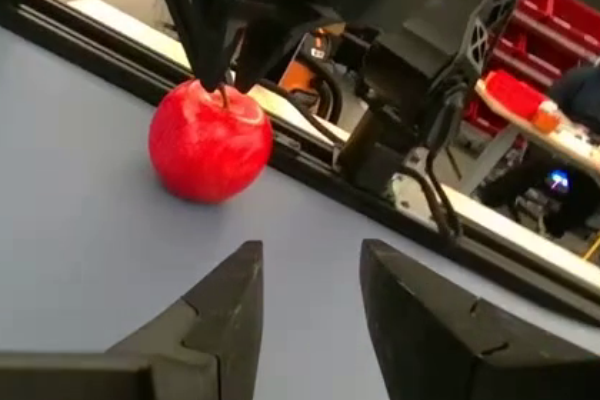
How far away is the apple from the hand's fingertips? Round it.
The straight-line distance between the gripper tips and the apple is 18 cm.
